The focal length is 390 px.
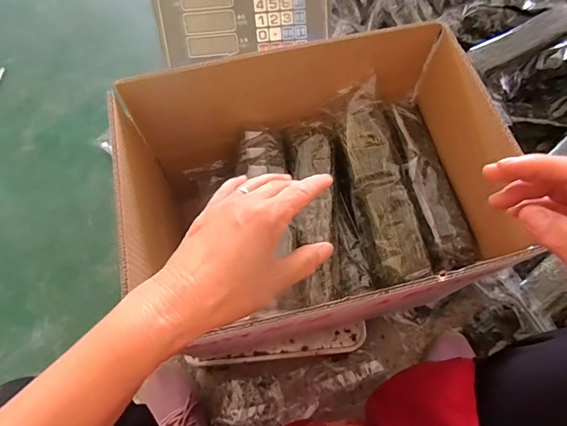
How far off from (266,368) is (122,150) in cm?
47.8

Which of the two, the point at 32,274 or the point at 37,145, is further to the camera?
the point at 37,145

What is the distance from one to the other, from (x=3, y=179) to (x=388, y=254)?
85.2 cm

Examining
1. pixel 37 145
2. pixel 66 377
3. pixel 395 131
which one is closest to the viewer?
pixel 66 377

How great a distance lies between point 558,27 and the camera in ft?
2.641

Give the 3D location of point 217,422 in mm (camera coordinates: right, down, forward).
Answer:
(-111, 355, 671)

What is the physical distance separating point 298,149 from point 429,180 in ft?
0.614

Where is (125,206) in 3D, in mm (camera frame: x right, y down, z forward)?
(-158, -7, 395)

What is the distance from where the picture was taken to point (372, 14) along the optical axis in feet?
3.284

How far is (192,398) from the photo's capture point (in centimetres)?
64.9

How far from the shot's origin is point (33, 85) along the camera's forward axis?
0.970 m

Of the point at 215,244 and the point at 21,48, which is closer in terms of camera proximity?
the point at 215,244

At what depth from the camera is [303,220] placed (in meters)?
0.523

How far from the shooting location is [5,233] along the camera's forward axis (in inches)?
32.10

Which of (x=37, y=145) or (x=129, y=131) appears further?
(x=37, y=145)

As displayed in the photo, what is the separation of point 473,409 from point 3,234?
2.908 ft

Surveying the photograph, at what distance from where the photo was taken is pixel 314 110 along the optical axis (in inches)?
23.19

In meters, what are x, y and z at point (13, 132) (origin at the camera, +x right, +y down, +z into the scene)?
(-0.631, -0.189, 0.925)

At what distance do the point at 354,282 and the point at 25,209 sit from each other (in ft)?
2.415

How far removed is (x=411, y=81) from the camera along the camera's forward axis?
0.539m

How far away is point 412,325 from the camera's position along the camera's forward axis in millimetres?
738

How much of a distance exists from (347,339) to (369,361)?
0.299ft

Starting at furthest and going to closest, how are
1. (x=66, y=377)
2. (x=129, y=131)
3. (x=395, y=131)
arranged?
(x=395, y=131) → (x=129, y=131) → (x=66, y=377)
